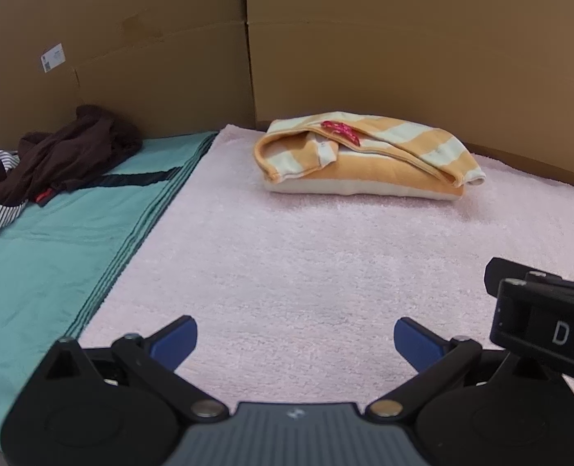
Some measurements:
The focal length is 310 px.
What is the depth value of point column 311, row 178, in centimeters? approx. 27.4 centimetres
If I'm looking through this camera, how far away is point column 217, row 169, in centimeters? approx. 34.5 centimetres
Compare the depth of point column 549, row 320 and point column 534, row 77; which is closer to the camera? point column 549, row 320
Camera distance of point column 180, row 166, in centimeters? approx. 36.0 centimetres
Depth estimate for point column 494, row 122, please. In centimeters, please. approx. 31.9 centimetres
